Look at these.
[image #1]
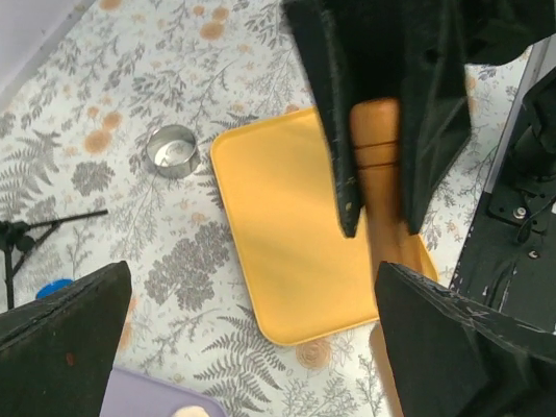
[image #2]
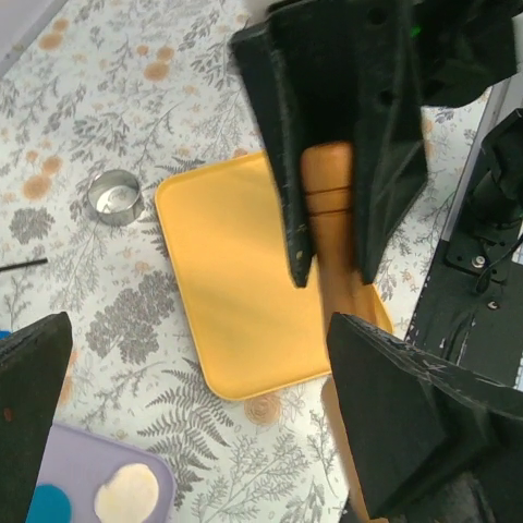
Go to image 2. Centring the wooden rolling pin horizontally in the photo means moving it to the left.
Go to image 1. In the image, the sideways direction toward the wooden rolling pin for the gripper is right.
